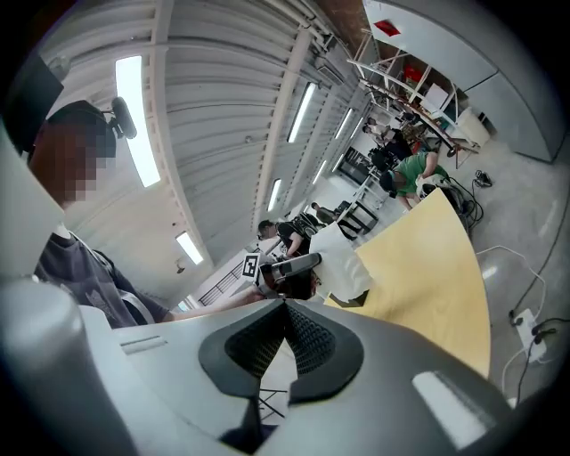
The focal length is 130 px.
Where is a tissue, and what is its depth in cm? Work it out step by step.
Pixel: (346, 257)
Endpoints: (319, 231), (355, 298)
Size in pixels = sqrt((355 - 319)^2 + (298 - 231)^2) = 76 px
Real size: about 14.4 cm
Distance = focal length * real size / size in pixels = 130 * 14.4 / 76 = 24.6 cm
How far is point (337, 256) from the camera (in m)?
0.239
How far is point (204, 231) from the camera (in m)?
2.810
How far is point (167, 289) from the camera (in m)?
2.722
